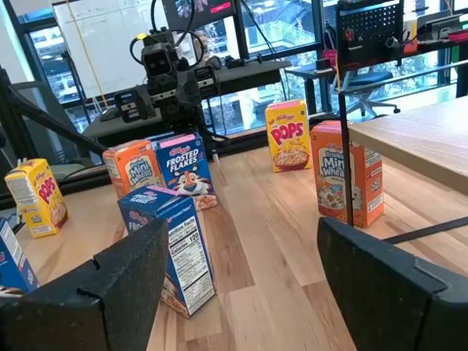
Input: Estimate the straight-line distance from the gripper tips to the orange box @ (x=365, y=159).
A) 5.4 inches B) 2.5 inches C) 1.1 inches D) 11.6 inches
Output: D
